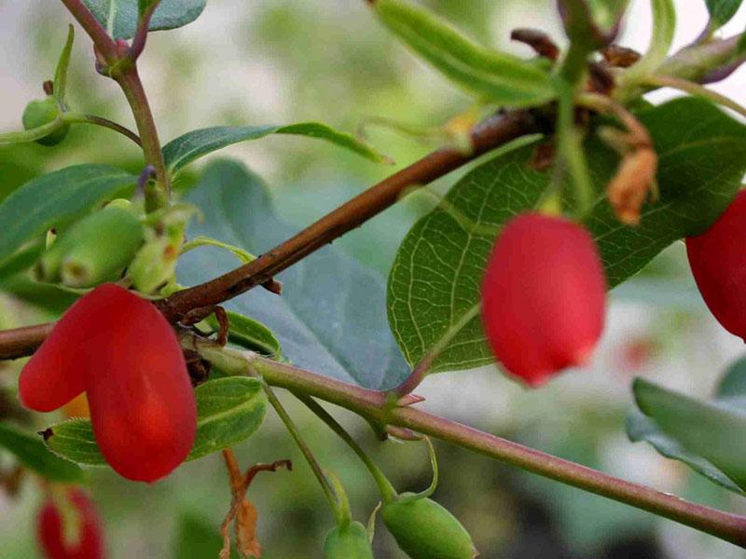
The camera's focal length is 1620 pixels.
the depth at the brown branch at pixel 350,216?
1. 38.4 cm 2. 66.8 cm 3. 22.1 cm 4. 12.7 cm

4

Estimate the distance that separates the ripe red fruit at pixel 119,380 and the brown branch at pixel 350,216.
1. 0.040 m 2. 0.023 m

2

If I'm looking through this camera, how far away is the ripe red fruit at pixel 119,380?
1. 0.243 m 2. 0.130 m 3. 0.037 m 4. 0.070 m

2

